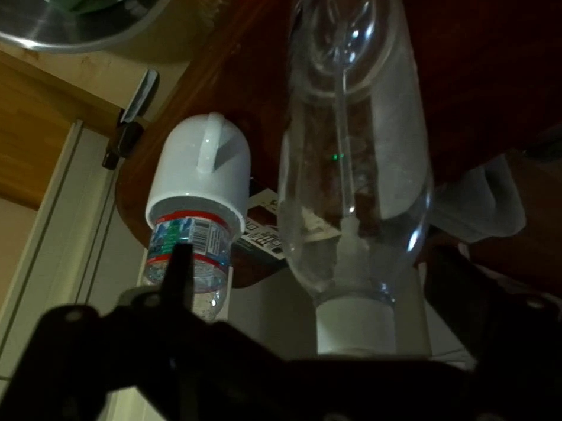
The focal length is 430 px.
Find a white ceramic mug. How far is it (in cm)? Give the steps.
Location: (203, 164)
Opposite edges: (157, 167), (249, 174)
Span in pixels = √((249 − 157)² + (174 − 167)²) = 92 px
Physical span ≈ 7.6 cm
Depth = focal length × physical span ÷ span in pixels = 430 × 7.6 ÷ 92 = 35.5 cm
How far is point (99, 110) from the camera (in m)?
1.90
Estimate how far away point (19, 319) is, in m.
1.52
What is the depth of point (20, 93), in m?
1.86
